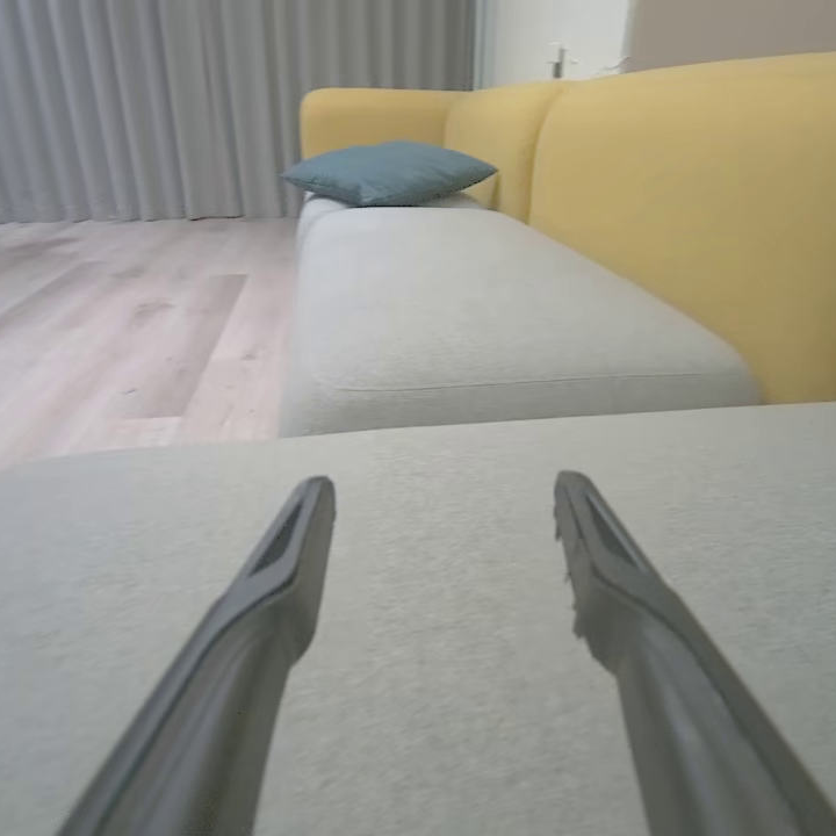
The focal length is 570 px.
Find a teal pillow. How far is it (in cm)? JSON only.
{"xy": [391, 172], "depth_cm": 155.8}
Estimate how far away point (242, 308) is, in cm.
189.0
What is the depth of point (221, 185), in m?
3.32
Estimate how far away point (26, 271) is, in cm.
222.6
